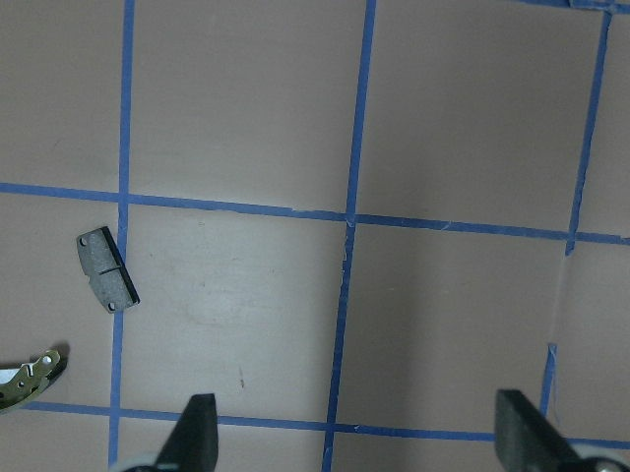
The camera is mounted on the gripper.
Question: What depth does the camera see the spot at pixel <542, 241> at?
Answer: 0.496 m

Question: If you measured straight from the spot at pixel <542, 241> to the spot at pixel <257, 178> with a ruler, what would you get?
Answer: 0.315 m

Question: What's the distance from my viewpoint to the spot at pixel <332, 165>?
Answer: 0.479 m

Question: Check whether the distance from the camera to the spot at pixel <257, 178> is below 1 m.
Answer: Yes

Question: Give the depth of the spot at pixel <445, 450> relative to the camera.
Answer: 0.523 m

